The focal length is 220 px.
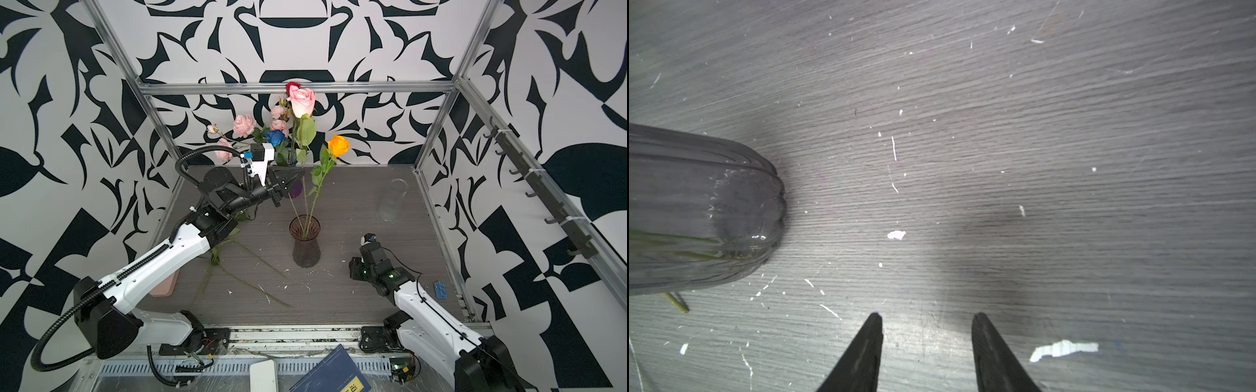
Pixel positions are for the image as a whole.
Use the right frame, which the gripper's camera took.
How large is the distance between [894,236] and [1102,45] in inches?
6.42

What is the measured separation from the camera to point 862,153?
0.162 m

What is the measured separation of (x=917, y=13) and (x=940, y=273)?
172 millimetres

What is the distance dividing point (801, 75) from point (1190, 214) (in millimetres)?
271

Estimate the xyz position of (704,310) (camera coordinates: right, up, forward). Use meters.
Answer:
(-0.202, -0.095, 0.195)

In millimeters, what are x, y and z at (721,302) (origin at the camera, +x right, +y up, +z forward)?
(-182, -85, 190)

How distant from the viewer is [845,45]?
176 millimetres

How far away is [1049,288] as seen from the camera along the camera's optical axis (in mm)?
121

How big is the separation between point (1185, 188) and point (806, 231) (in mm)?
233

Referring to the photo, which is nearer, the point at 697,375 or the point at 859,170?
the point at 859,170

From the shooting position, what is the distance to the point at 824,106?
176 millimetres

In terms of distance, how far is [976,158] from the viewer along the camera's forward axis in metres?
0.138

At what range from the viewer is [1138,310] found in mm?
109

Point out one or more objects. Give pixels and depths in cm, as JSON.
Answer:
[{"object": "grey wood-grain tabletop", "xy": [1070, 136], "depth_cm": 12.4}]

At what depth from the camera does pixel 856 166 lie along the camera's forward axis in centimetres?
16.3

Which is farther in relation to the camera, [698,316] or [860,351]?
[698,316]

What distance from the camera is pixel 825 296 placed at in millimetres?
160
